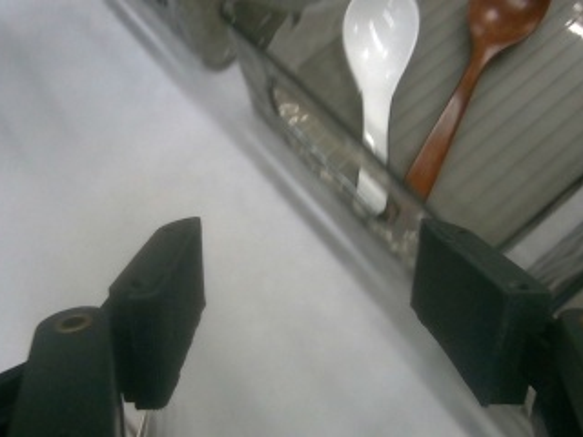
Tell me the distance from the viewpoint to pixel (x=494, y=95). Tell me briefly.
It's about 0.230 meters away.
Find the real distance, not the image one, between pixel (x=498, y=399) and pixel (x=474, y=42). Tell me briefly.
The distance is about 0.213 meters.
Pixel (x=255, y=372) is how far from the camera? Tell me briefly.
Roughly 0.198 meters.
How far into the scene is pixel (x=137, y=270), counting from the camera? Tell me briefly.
I'd say 0.074 meters.
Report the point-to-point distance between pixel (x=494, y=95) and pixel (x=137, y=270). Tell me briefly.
About 0.227 meters, straight-line.
